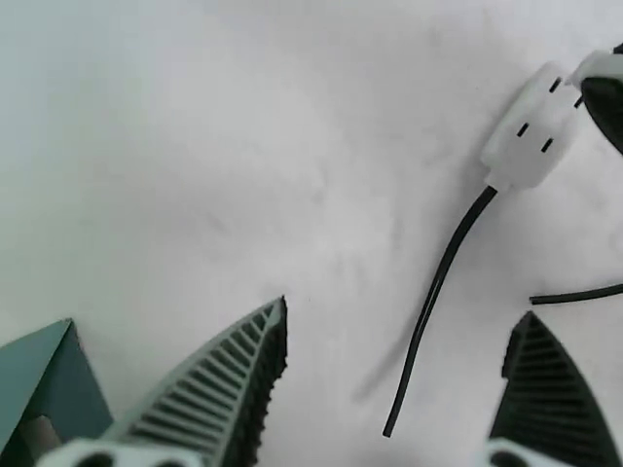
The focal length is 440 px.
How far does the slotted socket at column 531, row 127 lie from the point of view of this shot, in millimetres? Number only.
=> 191
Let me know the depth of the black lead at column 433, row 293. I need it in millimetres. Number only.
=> 205
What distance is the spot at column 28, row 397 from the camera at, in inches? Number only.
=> 8.2
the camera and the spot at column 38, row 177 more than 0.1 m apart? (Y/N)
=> Y.
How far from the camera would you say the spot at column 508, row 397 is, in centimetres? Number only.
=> 9.4
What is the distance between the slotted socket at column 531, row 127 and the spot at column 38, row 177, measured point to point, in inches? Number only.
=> 9.4
